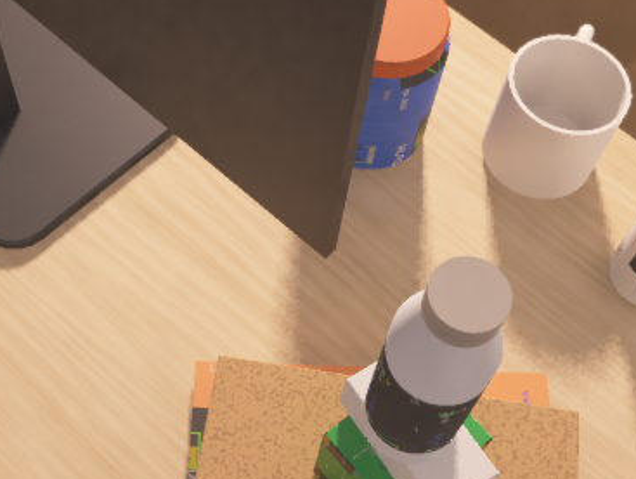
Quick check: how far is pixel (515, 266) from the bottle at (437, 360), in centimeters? 32.8 centimeters
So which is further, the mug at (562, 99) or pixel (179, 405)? The mug at (562, 99)
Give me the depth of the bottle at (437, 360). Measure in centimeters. 35.9 centimeters
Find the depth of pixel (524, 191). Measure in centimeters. 69.9 centimeters
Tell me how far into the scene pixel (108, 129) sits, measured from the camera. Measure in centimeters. 68.9 centimeters
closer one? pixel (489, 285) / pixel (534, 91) Pixel (489, 285)
